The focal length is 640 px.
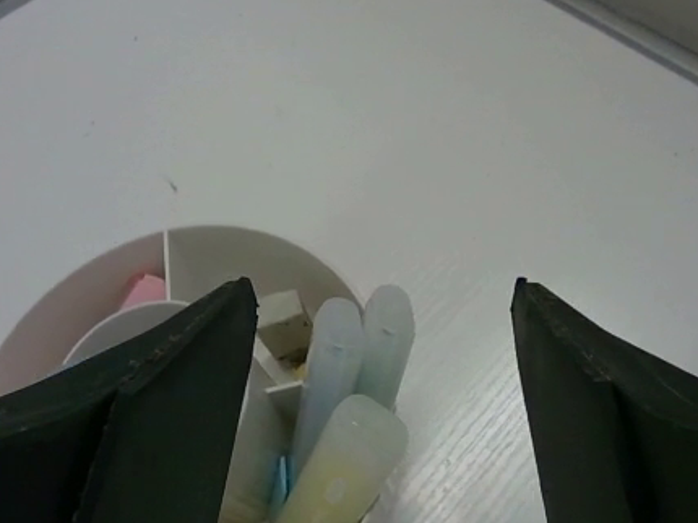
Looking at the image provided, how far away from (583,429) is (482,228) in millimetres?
259

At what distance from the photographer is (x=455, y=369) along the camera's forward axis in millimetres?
313

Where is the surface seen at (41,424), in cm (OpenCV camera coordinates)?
(-3.4, 1.8, 7.5)

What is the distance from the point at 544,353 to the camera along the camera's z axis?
11.8 cm

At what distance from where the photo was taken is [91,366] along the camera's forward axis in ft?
0.33

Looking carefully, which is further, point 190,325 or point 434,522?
point 434,522

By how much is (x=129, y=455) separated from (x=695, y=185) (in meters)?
0.34

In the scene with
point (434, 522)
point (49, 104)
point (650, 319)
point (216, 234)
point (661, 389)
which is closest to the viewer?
point (661, 389)

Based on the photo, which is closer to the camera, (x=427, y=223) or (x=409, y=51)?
(x=427, y=223)

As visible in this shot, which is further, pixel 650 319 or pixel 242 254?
pixel 650 319

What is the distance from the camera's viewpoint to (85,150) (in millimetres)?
402

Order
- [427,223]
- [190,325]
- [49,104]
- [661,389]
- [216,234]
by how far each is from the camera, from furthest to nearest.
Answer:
[49,104] → [427,223] → [216,234] → [190,325] → [661,389]

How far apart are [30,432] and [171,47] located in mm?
409

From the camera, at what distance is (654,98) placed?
37.2 centimetres

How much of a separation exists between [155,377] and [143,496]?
0.65 inches

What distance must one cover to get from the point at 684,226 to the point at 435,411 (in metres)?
0.17

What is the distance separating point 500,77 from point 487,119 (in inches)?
1.41

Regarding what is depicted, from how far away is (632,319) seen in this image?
0.31 meters

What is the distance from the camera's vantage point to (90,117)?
414mm

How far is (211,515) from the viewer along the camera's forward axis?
0.13 meters

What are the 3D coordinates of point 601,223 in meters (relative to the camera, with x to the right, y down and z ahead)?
(0.139, -0.021, 0.338)

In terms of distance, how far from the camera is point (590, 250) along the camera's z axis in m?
0.33

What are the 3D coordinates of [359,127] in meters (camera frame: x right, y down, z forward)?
(0.007, -0.082, 0.386)
